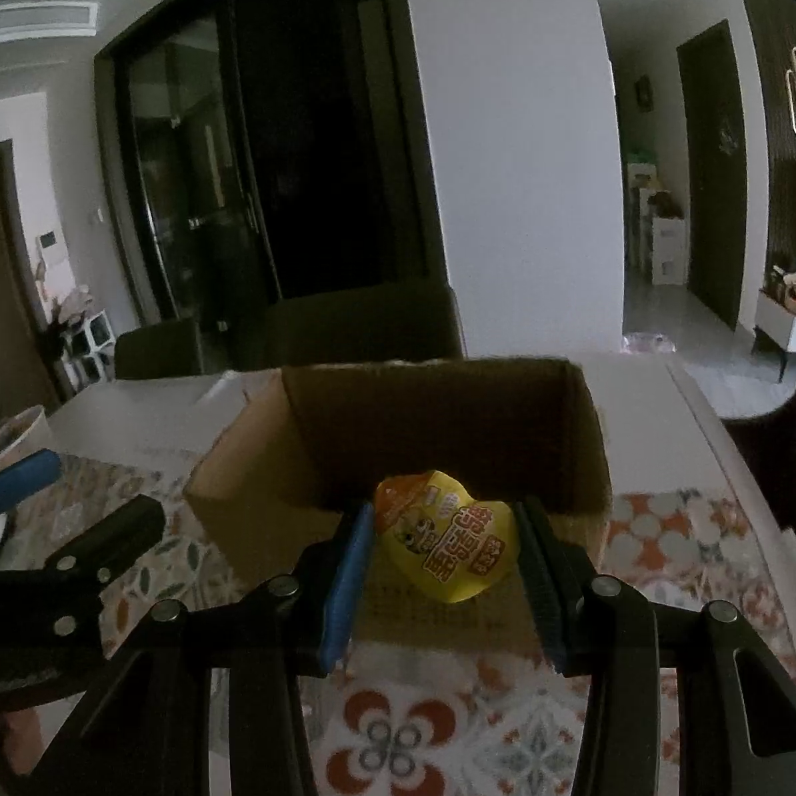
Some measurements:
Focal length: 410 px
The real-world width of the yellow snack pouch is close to 4 cm.
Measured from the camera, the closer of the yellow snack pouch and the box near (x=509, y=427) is the yellow snack pouch.
